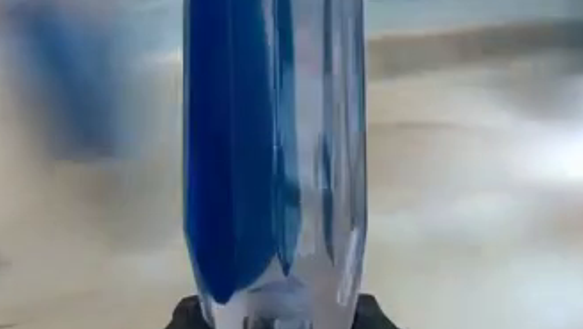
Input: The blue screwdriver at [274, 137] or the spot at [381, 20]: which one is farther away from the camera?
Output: the spot at [381, 20]
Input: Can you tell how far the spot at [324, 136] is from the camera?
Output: about 9.3 centimetres
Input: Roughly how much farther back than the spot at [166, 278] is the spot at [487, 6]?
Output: about 17.1 centimetres
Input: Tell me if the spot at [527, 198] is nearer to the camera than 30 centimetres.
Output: no
